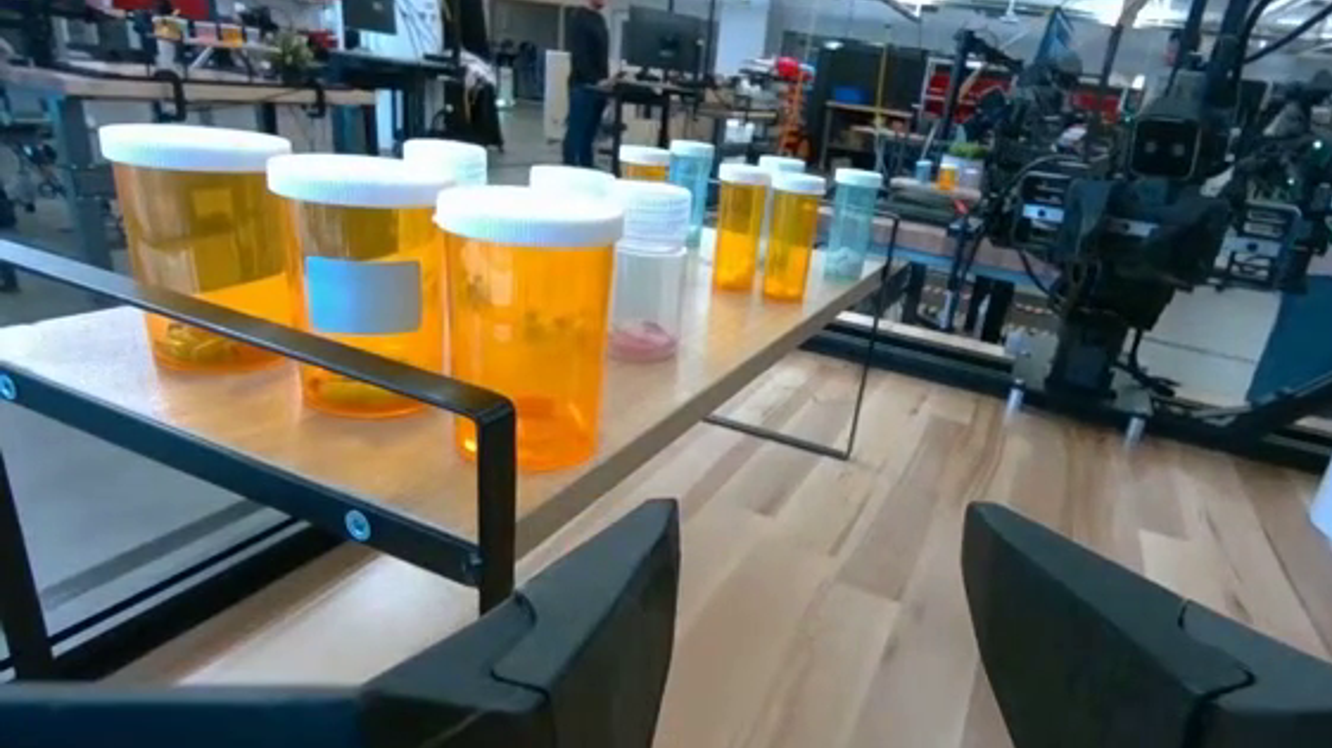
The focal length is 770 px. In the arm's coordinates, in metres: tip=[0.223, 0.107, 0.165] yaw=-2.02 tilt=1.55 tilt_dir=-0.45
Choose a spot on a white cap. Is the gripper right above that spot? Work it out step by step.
White cap: at (146, 146)
Where the gripper would land: below the picture
Gap right in the picture ≈ -0.197 m
Gap up in the picture ≈ 0.140 m
Picture right, in the arm's axes = (cos(yaw), sin(yaw)) = (cos(-2.02), sin(-2.02)) = (-0.434, -0.901)
Picture up, in the arm's axes = (-sin(yaw), cos(yaw)) = (0.901, -0.434)
Move = gap right × picture right + gap up × picture up = -0.197 × (-0.434, -0.901) + 0.140 × (0.901, -0.434) = (0.212, 0.117) m
Target = tip + move = (0.223, 0.107) + (0.212, 0.117) = (0.435, 0.224) m
Distance to move = √(0.212² + 0.117²) = 0.242 m
Lined up (within 0.02 m)? 0.242 ≥ 0.02, so no
